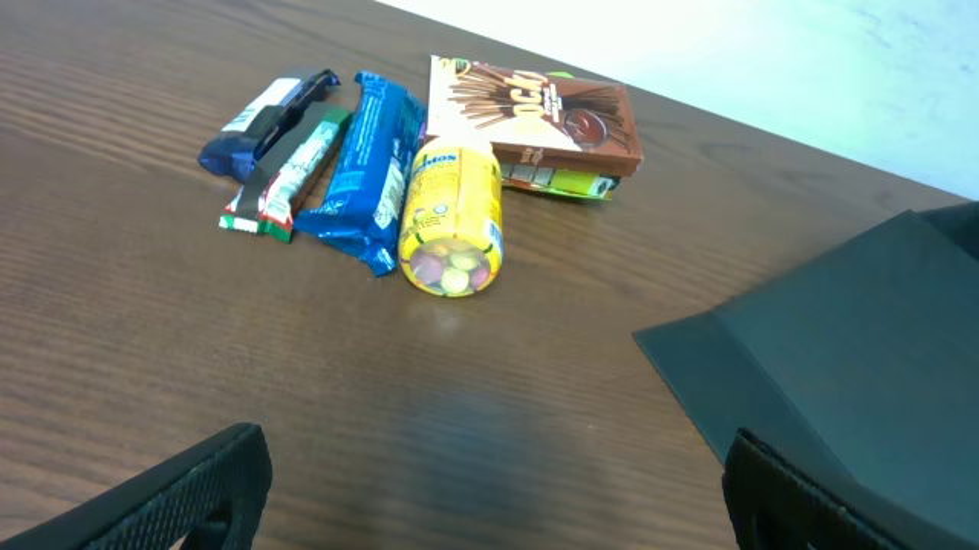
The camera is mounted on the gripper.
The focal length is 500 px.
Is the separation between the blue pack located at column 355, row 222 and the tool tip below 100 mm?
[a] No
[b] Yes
a

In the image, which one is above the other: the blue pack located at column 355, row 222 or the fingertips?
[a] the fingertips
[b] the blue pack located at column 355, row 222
b

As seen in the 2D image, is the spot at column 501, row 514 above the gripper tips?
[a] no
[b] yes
a

